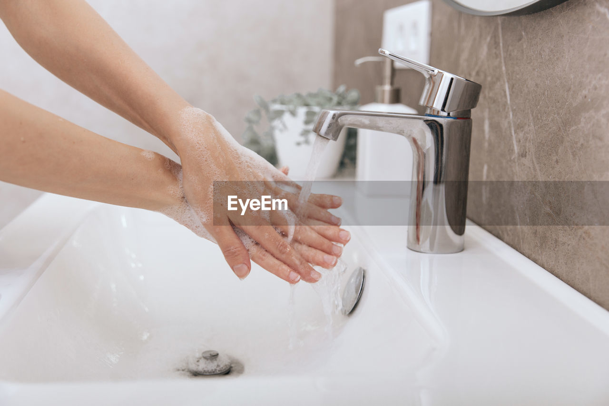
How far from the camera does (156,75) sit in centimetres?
59

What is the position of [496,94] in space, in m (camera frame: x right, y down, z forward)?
(0.22, -0.12, 0.57)

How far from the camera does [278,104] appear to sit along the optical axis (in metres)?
0.95

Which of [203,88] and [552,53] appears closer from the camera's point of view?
[552,53]

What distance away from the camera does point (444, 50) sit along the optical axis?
738 millimetres

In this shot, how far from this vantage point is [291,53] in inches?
64.2

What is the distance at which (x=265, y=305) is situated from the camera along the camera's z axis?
2.09ft

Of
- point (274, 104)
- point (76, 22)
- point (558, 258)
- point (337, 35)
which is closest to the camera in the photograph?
point (558, 258)

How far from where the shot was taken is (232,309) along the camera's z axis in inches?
25.0

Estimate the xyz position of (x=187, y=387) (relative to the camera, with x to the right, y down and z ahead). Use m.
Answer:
(-0.07, 0.11, 0.31)

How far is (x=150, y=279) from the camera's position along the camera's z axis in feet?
2.20

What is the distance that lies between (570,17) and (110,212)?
0.61 meters

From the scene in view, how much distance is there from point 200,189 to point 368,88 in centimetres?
73

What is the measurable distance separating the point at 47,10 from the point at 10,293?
33 cm

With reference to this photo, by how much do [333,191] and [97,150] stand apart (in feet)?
1.52

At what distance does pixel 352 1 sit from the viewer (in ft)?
4.39

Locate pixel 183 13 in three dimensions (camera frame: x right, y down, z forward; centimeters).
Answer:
(-38, -59, 156)

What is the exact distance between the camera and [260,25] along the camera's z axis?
159cm

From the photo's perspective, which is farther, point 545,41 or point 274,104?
point 274,104

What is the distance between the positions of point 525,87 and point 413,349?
11.8 inches

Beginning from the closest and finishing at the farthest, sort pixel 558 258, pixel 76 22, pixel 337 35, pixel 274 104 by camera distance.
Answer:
pixel 558 258 < pixel 76 22 < pixel 274 104 < pixel 337 35

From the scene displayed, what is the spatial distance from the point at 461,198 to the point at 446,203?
0.06ft

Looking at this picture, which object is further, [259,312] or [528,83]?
[259,312]
